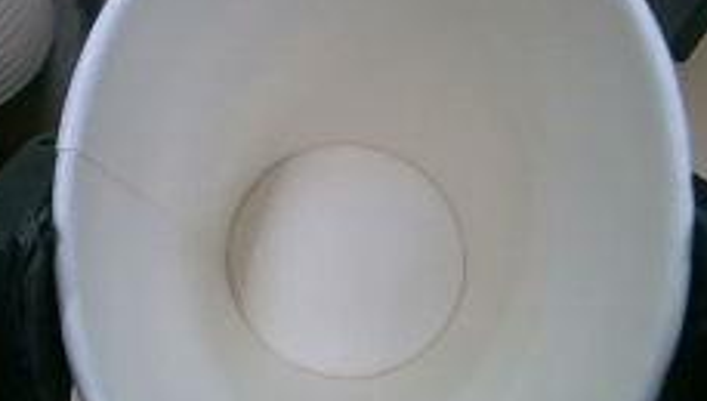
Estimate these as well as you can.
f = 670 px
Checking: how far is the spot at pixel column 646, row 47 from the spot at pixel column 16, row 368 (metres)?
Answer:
0.073 m.
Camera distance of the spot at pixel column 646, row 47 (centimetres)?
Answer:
7.3 cm.
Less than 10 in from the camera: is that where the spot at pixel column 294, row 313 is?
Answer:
Yes.
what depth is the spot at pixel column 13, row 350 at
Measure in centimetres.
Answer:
6.5 cm.
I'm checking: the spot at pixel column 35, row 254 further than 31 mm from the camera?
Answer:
Yes.
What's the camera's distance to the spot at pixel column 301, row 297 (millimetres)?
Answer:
131 mm.
